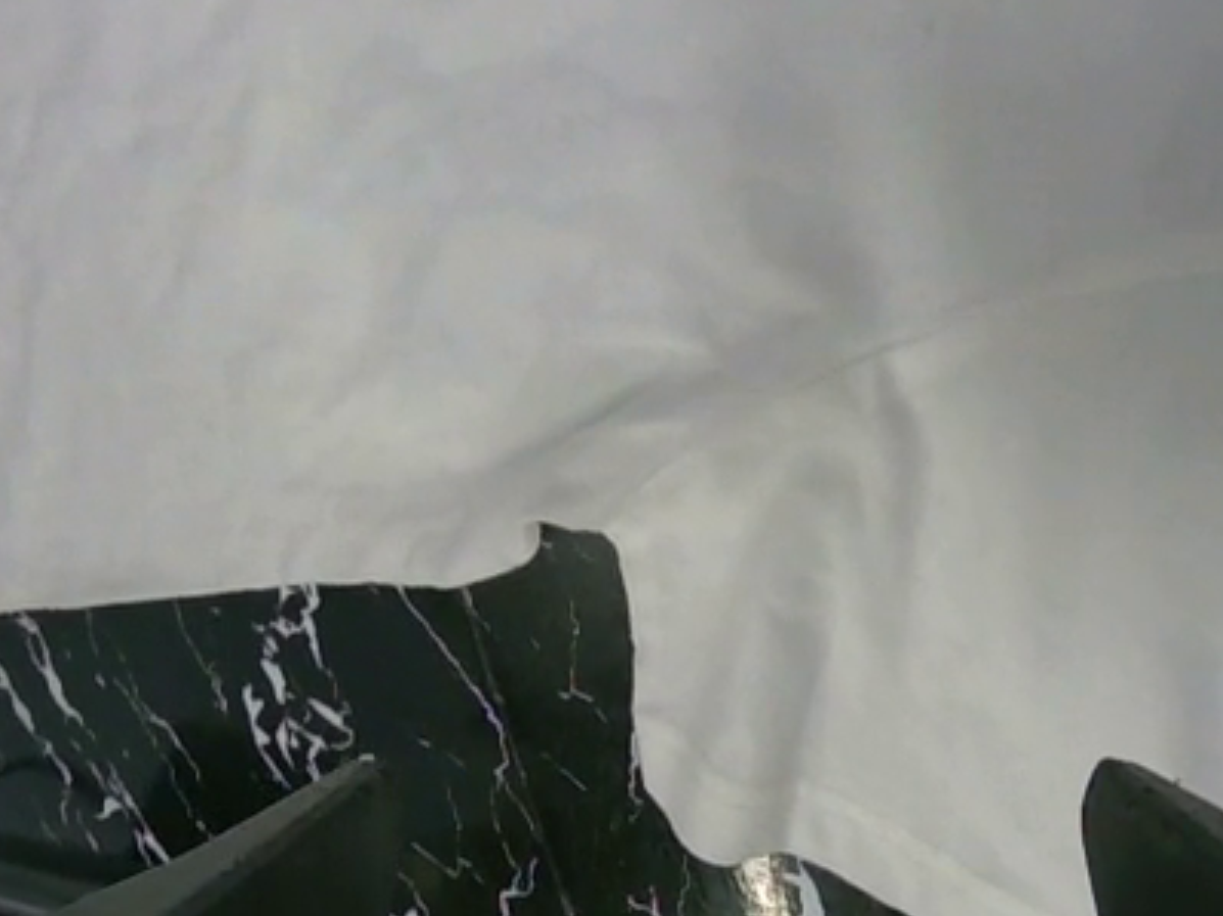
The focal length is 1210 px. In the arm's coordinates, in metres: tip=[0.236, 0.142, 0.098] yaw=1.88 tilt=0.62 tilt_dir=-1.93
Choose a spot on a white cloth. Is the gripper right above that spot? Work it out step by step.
White cloth: pixel (1080, 323)
Spot straight below the gripper: (981, 540)
Offset right in the picture ~ 0.013 m
Offset up in the picture ~ 0.041 m
Picture right, in the arm's axes = (cos(yaw), sin(yaw)) = (cos(1.88), sin(1.88)) = (-0.304, 0.953)
Picture up, in the arm's axes = (-sin(yaw), cos(yaw)) = (-0.953, -0.304)
Move = offset right * picture right + offset up * picture up = 0.013 * (-0.304, 0.953) + 0.041 * (-0.953, -0.304) = (-0.043, 0.000) m
Goal = tip + move = (0.236, 0.142) + (-0.043, 0.000) = (0.193, 0.142) m
Length of the move = sqrt((-0.043)**2 + 0.000**2) = 0.043 m
Lined up (within 0.02 m)? 0.043 >= 0.02, so no
